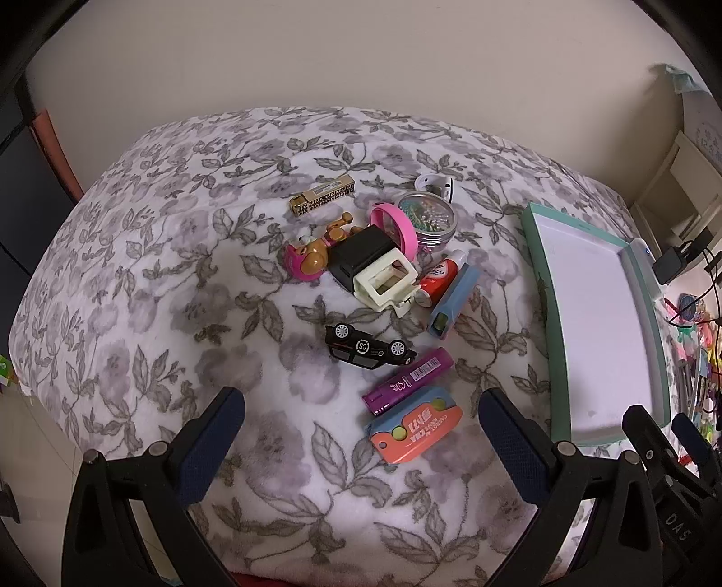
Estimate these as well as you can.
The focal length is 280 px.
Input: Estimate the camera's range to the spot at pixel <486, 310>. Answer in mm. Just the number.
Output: 254
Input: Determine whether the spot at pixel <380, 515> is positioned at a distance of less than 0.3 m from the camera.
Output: yes
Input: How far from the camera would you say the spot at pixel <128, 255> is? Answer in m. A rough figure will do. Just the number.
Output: 0.28
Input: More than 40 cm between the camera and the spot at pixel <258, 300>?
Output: no
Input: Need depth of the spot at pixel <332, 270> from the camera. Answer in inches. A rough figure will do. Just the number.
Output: 10
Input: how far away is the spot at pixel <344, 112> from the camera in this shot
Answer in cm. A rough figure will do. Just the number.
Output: 44
